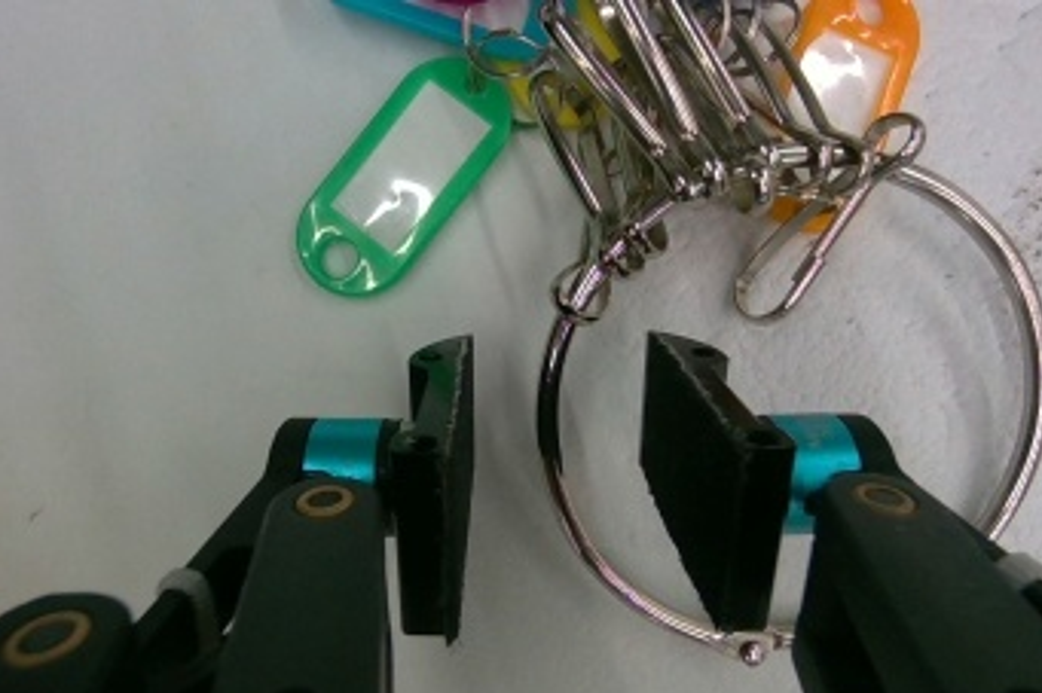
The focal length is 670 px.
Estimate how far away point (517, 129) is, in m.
0.121
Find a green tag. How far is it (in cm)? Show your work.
Position in the image: (423, 154)
Opposite edges: (322, 281), (480, 79)
Size in the image = √((480 − 322)² + (281 − 79)²) = 256 px
Real size ≈ 4.6 cm
Depth = focal length × real size / size in the image = 670 × 4.6 / 256 = 12.0 cm
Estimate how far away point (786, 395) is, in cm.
12.0
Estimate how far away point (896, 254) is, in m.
0.120
